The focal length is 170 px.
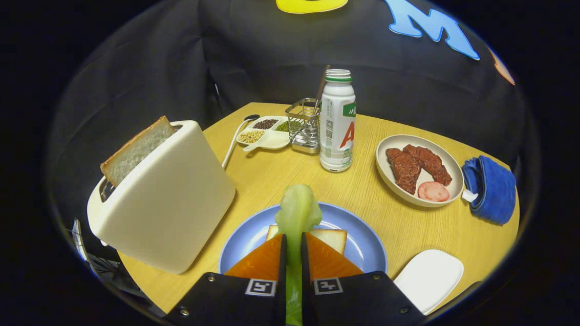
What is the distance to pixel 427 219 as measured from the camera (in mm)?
187

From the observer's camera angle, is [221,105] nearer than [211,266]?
No

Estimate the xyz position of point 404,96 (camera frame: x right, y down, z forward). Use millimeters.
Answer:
(372, -254, 413)

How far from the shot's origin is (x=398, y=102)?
43.8cm

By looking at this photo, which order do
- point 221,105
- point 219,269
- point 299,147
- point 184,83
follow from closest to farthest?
1. point 219,269
2. point 299,147
3. point 184,83
4. point 221,105

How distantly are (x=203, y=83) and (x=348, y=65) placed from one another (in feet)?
2.62

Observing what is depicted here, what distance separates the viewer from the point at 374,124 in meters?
0.46

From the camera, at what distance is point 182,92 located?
2.299 feet

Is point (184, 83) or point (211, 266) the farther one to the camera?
point (184, 83)

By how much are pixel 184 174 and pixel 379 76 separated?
585mm

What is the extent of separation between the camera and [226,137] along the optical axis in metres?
0.49

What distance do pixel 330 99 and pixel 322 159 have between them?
136 millimetres

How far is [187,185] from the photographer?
0.566 feet

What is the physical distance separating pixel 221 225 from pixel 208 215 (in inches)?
1.78

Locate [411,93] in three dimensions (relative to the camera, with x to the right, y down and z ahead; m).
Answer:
(0.390, -0.265, 0.388)

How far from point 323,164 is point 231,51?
77.8 centimetres

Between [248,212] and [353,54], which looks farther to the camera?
[353,54]

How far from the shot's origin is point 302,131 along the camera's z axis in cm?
34.4

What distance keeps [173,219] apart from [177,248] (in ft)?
0.17

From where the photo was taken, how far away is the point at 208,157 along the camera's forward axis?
20.6cm

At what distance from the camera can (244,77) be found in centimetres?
69.1

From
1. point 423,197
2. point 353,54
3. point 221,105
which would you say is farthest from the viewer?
point 221,105

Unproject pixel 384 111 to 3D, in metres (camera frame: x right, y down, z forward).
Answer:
(0.325, -0.208, 0.493)
